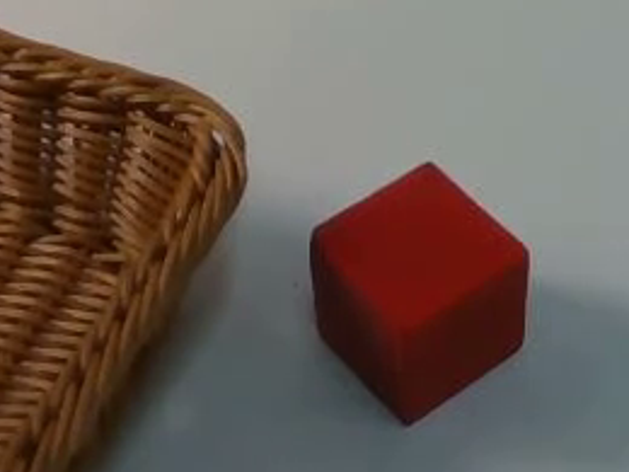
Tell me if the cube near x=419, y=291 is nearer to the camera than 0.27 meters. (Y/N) N
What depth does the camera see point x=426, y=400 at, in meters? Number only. 0.465
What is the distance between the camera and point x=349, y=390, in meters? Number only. 0.479
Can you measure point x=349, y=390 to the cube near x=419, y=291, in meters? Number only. 0.055
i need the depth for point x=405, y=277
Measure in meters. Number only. 0.443
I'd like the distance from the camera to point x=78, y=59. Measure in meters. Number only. 0.491
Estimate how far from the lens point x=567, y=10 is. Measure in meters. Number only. 0.597
